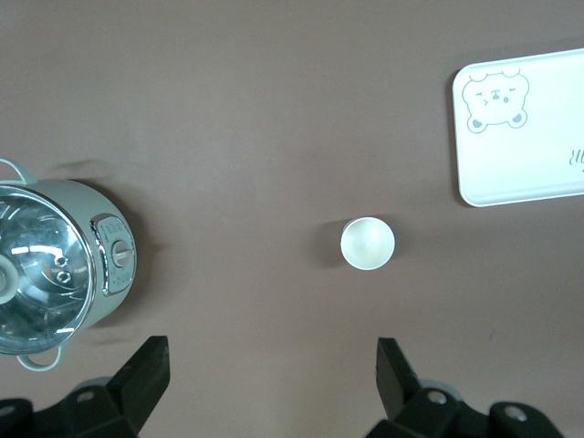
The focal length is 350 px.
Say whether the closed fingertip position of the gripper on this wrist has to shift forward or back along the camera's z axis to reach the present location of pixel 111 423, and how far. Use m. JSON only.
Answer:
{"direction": "back", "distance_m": 0.078}

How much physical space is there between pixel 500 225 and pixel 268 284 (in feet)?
1.31

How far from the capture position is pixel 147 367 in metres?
0.13

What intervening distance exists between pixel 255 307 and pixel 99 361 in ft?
1.01

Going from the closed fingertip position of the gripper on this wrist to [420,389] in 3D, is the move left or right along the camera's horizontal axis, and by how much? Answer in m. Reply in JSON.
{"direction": "right", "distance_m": 0.051}

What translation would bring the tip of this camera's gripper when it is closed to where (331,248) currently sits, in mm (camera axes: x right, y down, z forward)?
(72, -19, 432)

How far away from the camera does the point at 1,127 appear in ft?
1.94

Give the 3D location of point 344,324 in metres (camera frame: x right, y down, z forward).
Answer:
(0.086, 0.176, 0.613)

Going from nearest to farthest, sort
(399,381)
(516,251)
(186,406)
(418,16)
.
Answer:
(399,381) → (418,16) → (516,251) → (186,406)

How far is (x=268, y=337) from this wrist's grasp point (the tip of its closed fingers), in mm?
479

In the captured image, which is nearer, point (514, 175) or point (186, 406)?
point (514, 175)

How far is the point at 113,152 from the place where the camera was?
58.9 centimetres

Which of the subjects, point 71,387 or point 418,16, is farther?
point 71,387

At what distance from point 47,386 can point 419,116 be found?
81.6cm

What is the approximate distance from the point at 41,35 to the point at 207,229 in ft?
1.34

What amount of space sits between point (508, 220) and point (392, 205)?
0.630 ft

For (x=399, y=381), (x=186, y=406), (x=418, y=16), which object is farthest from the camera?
(x=186, y=406)

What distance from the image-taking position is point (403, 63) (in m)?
0.55

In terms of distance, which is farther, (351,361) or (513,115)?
(351,361)

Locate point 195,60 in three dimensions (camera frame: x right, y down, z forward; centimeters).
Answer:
(-15.9, -26.0, 56.4)

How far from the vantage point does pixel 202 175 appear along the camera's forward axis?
0.59 metres

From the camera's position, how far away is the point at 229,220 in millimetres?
597

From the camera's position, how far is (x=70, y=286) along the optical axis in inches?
21.81

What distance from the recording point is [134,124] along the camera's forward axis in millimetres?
581

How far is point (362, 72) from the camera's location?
55.6 centimetres

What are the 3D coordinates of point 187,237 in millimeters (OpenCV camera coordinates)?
(-183, 25, 603)

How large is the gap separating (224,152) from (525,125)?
18.97 inches
